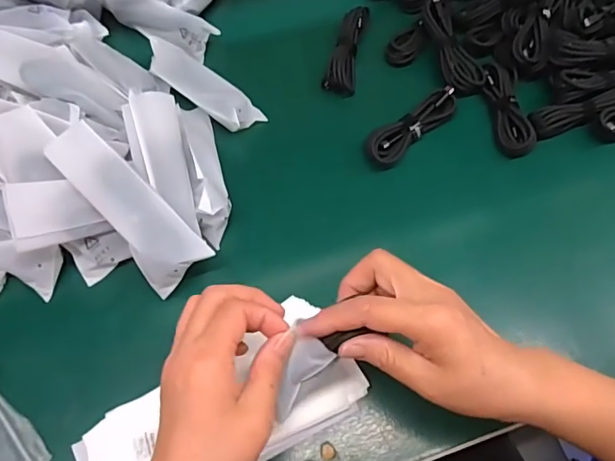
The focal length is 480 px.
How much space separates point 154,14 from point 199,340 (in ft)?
1.305

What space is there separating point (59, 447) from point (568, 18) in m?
0.598

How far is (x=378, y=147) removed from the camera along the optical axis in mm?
464

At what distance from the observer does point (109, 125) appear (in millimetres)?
478

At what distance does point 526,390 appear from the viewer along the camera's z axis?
0.919 ft

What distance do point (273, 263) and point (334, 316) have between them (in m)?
0.160

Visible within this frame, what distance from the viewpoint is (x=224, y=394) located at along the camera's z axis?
0.267 m

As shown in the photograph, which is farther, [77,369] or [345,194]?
[345,194]

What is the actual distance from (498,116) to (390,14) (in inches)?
7.14

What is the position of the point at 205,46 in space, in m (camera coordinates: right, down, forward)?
(-0.112, -0.206, 0.531)

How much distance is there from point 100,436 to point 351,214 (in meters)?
0.272

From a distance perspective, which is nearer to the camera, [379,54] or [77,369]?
[77,369]

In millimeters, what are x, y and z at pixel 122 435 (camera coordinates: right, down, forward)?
(-134, 148, 361)

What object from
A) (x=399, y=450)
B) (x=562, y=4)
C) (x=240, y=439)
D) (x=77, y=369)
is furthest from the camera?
(x=562, y=4)

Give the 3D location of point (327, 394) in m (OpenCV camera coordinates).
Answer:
(0.016, 0.124, 0.368)

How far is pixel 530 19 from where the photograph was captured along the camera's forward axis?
48.8 centimetres

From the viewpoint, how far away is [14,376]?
0.395 m

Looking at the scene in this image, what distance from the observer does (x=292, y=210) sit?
0.450 m

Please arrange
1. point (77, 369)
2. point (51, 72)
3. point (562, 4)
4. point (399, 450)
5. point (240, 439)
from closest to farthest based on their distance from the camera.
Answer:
point (240, 439) < point (399, 450) < point (77, 369) < point (51, 72) < point (562, 4)

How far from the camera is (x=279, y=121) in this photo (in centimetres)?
49.7

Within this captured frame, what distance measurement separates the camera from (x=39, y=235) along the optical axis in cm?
38.1

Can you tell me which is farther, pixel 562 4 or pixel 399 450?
pixel 562 4

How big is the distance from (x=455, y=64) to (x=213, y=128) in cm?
26.1
